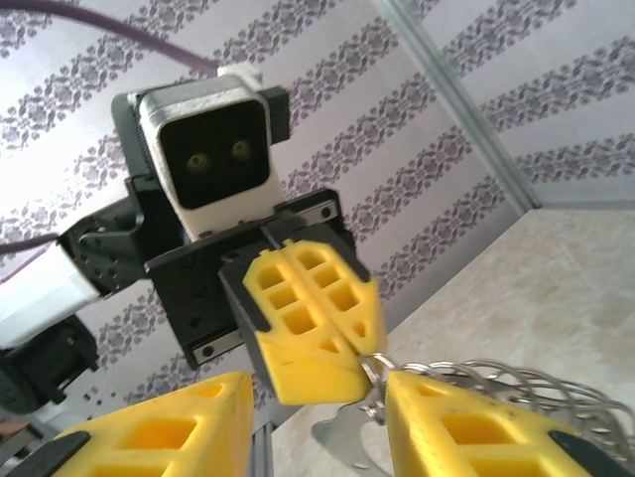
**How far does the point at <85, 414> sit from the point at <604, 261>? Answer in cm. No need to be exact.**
68cm

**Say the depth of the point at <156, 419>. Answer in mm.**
71mm

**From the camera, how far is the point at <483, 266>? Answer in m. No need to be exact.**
0.75m

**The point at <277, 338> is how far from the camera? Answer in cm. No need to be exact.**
13cm

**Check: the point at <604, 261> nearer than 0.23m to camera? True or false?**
false

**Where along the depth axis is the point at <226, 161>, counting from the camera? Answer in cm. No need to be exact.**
15cm

